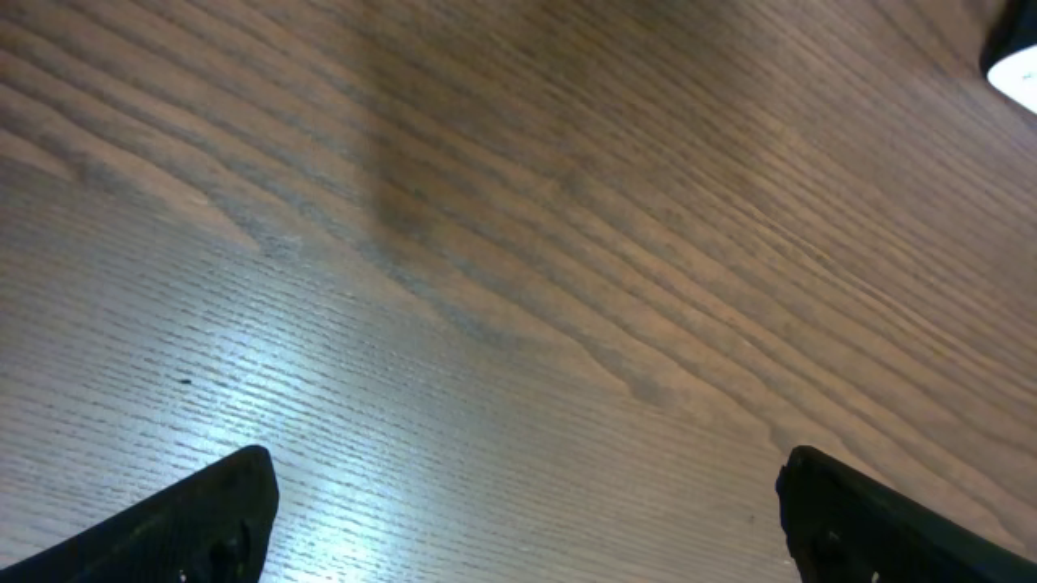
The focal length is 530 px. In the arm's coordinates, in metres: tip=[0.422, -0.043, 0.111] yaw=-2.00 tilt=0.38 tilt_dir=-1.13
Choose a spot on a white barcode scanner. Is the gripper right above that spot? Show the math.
White barcode scanner: pixel (1010, 51)
Going straight down, the gripper lands at: (444, 328)
Offset right in the image ≈ 0.245 m
Offset up in the image ≈ 0.119 m
Image right, in the arm's axes = (cos(yaw), sin(yaw)) = (cos(-2.00), sin(-2.00)) = (-0.416, -0.909)
Image up, in the arm's axes = (-sin(yaw), cos(yaw)) = (0.909, -0.416)
Move = offset right × image right + offset up × image up = 0.245 × (-0.416, -0.909) + 0.119 × (0.909, -0.416) = (0.006, -0.272) m
Target = tip + move = (0.422, -0.043) + (0.006, -0.272) = (0.428, -0.315) m
Distance to move = √(0.006² + (-0.272)²) = 0.272 m
Lined up (within 0.02 m)? 0.272 ≥ 0.02, so no
